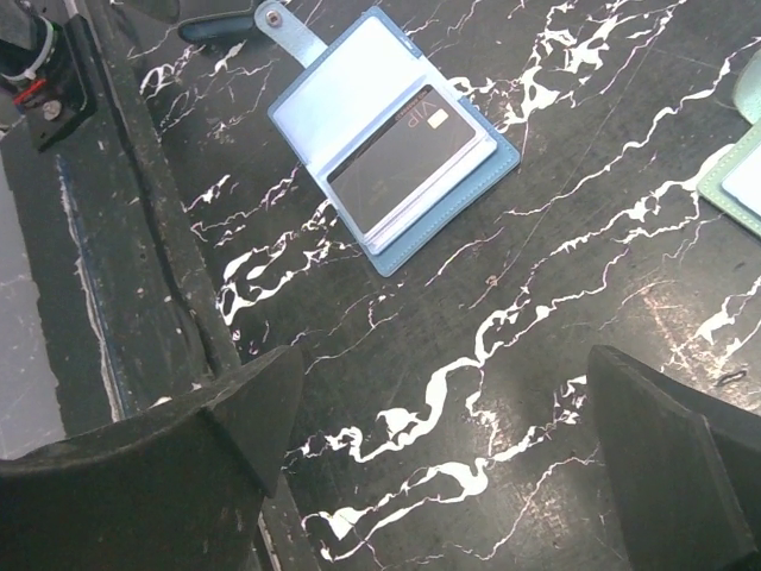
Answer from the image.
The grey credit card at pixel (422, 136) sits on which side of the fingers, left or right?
left
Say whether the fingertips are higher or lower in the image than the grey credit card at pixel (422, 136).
lower
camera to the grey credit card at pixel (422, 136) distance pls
298 mm
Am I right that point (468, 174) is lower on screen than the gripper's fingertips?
no
